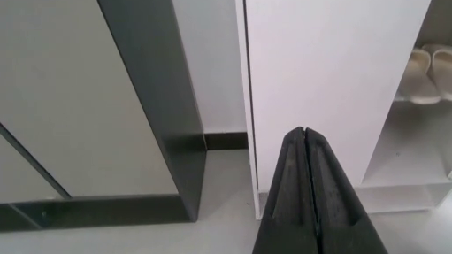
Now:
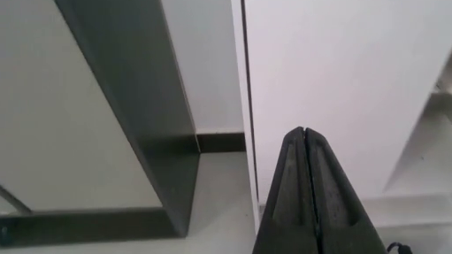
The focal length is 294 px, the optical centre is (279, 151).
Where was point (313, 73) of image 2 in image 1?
[299, 87]
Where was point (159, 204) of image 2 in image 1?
[176, 192]
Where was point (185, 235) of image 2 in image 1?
[195, 220]
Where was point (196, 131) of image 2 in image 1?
[204, 131]
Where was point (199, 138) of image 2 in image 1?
[206, 137]
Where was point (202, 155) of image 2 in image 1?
[208, 152]
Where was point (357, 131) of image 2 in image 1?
[337, 131]
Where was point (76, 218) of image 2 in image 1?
[105, 203]
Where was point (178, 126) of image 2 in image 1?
[189, 126]
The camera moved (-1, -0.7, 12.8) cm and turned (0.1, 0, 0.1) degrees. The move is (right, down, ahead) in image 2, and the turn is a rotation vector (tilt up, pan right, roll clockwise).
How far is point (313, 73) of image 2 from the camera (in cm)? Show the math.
In image 1: (299, 87)
Lens distortion: small
Corrected for the turn = (299, 87) rotated by (-0.1, 0, -0.1) degrees = (299, 88)
Parallax in y = 88 - 73 = 15 px
Pixels from centre = 88 - 151 = -63 px
Depth = (focal length * move down - pixels from centre * move ahead) / parallax = (294 * (-0.7) - (-63) * 12.8) / 15 = (-205.8 - (-806.4)) / 15 = 600.6 / 15 = 40.0 cm
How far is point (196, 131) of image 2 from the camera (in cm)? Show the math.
In image 1: (204, 131)
Lens distortion: small
Corrected for the turn = (204, 131) rotated by (-0.1, 0, -0.1) degrees = (204, 132)
Parallax in x = 204 - 196 = 8 px, too small to triangulate
Estimated depth: about 87.7 cm
